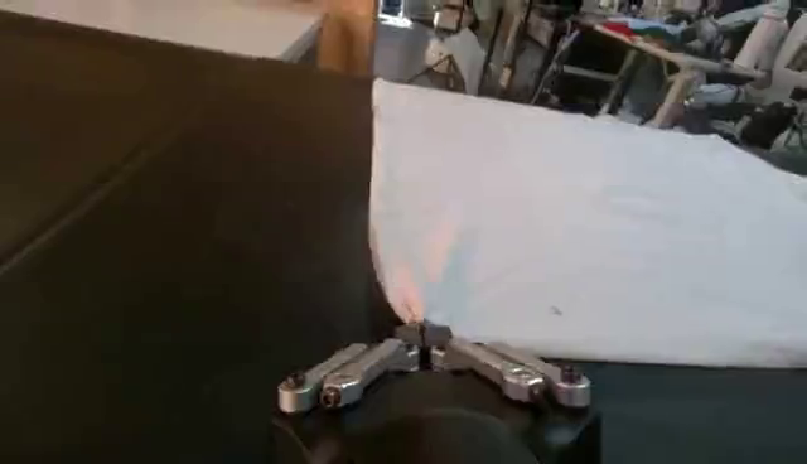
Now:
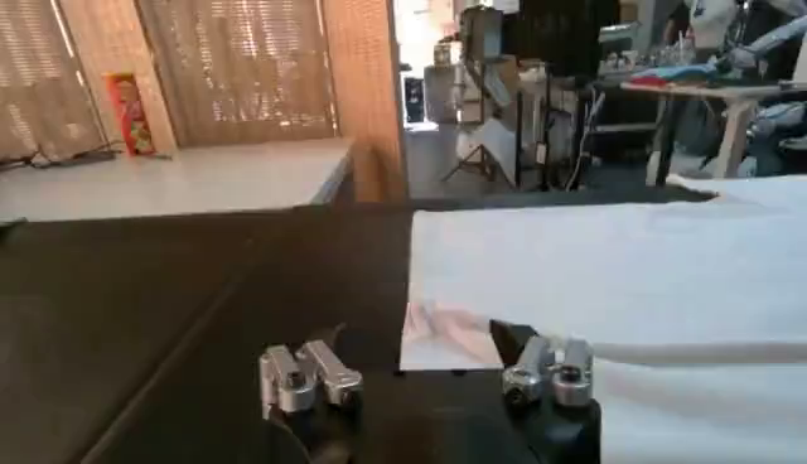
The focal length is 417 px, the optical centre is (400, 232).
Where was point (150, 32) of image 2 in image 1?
out of view
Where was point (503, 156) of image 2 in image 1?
[469, 73]
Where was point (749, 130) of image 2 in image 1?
[687, 100]
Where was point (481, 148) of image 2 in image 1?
[449, 58]
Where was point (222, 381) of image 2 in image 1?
[196, 175]
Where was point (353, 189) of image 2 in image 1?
[316, 64]
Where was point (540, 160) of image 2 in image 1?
[503, 83]
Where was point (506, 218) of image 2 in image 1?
[453, 111]
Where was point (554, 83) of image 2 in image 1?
[535, 8]
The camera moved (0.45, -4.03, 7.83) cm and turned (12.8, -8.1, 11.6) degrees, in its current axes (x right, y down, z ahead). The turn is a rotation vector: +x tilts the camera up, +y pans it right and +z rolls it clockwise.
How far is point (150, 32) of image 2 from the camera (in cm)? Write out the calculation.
Same point in image 1: out of view, so can't triangulate
Estimated depth ≈ 121.8 cm
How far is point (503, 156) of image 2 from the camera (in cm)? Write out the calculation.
Same point in image 1: (469, 73)
Lens distortion: small
Corrected for the turn = (469, 73) rotated by (-12.8, 8.1, -11.6) degrees = (501, 154)
Parallax in x = 501 − 503 = -2 px, too small to triangulate
Estimated depth ≈ 347.3 cm
